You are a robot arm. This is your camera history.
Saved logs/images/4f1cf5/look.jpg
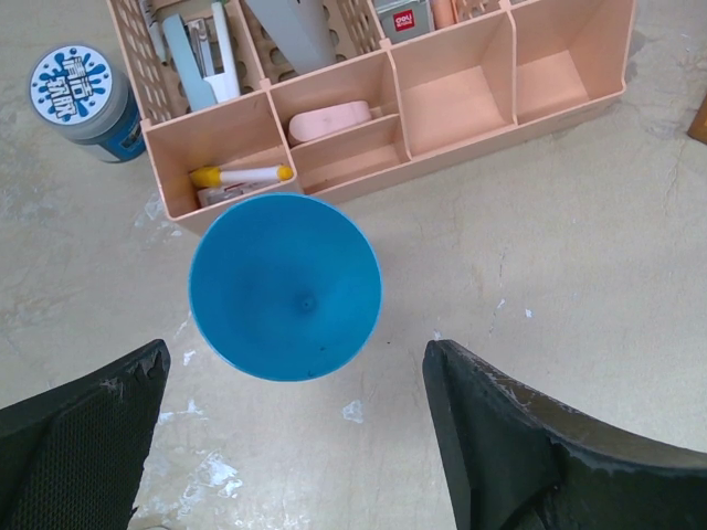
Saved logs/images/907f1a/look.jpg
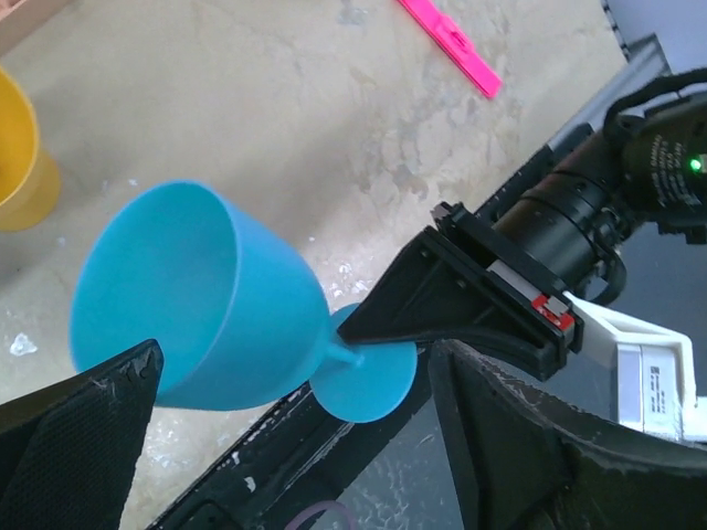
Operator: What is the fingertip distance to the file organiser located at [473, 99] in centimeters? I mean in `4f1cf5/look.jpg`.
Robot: About 28.1cm.
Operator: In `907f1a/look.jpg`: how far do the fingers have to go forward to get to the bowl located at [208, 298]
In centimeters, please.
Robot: About 4.5cm.
